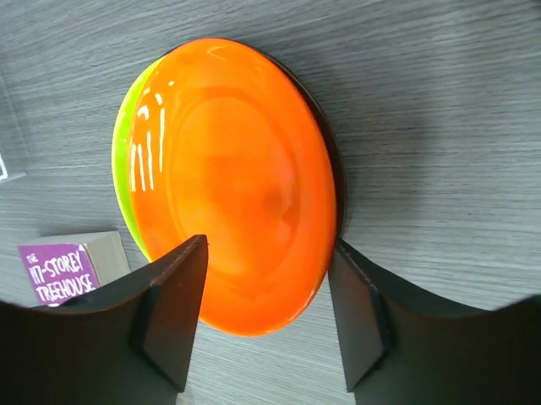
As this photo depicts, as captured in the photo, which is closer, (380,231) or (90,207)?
(380,231)

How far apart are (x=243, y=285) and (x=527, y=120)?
5.98 inches

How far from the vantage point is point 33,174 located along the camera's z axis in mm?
313

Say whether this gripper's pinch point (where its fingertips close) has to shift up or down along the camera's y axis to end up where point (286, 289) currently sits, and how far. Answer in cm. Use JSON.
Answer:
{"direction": "down", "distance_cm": 2.5}

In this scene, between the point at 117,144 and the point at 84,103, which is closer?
the point at 117,144

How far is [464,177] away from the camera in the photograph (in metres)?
0.15

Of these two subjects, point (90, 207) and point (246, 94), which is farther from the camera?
point (90, 207)

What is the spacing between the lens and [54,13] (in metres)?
0.24

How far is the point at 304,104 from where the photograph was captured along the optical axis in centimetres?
13.8

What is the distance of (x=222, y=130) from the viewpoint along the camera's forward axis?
168 mm

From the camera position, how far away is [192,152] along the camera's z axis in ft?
0.60

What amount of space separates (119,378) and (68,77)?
25.8cm

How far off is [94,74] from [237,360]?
0.779 ft

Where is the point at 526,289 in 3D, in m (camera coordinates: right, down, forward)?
(0.115, 0.040, 0.148)

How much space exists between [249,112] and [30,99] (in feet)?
0.79

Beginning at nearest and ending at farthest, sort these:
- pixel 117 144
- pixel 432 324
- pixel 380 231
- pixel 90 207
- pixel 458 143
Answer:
1. pixel 432 324
2. pixel 458 143
3. pixel 380 231
4. pixel 117 144
5. pixel 90 207

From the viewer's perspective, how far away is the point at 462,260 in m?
0.16

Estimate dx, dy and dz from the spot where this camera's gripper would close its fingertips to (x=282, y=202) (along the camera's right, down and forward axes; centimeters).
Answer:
(0.8, -1.8, 1.2)

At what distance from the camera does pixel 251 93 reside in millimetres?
149

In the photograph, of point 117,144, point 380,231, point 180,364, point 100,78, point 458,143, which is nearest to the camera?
point 180,364

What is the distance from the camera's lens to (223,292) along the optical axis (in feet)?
0.62

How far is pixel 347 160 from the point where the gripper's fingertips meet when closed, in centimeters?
6.1

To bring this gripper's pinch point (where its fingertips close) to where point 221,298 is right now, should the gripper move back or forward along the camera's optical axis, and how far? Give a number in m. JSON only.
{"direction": "forward", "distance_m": 0.038}

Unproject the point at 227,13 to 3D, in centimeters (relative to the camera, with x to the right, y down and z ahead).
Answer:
(-2.4, -10.3, 17.8)

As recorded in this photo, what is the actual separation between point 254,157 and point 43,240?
259mm

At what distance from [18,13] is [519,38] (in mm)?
335

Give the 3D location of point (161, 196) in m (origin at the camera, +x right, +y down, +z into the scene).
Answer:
(-0.067, -0.004, 0.201)
